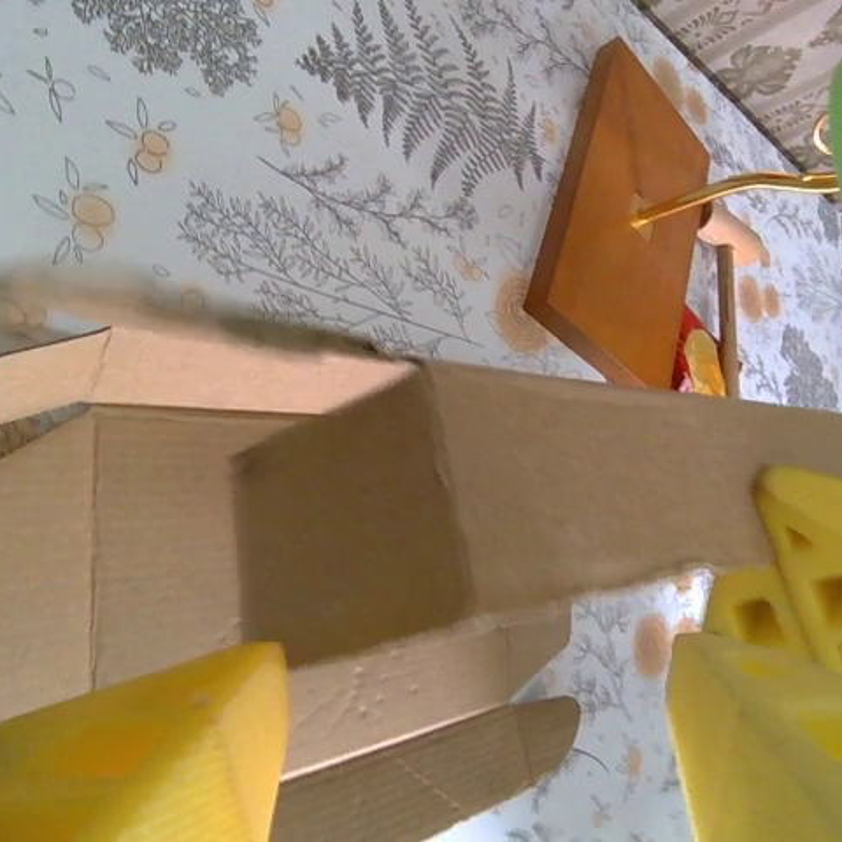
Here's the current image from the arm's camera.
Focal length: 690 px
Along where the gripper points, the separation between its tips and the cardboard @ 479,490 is 0.8cm.
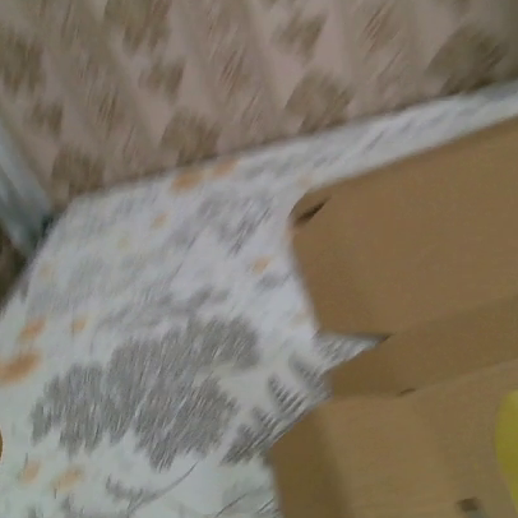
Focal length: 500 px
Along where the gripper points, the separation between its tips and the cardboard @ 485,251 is 19.1cm.
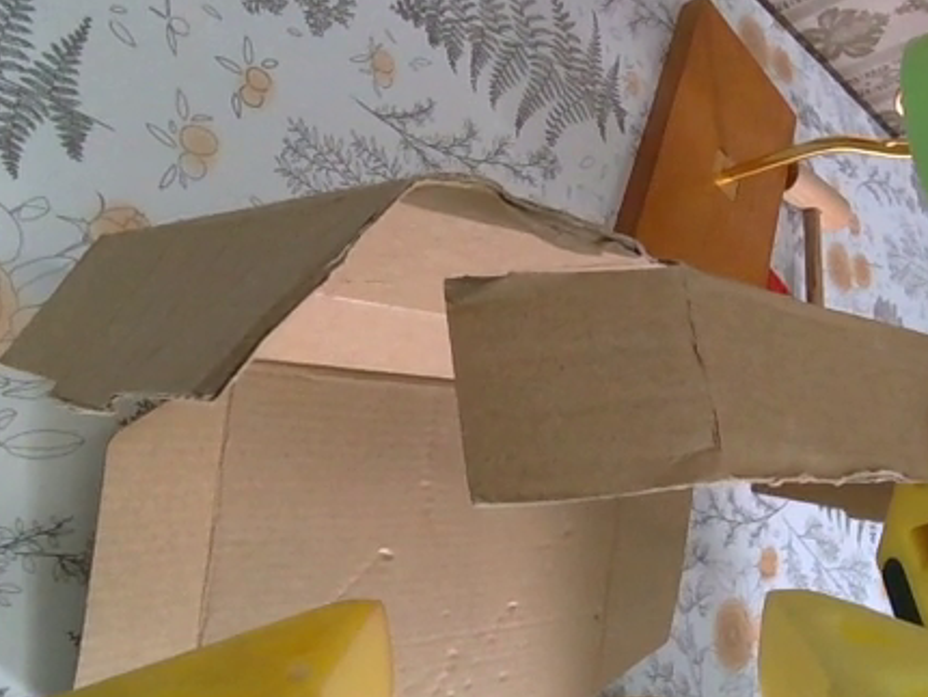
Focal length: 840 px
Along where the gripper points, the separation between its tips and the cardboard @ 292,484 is 15.3cm.
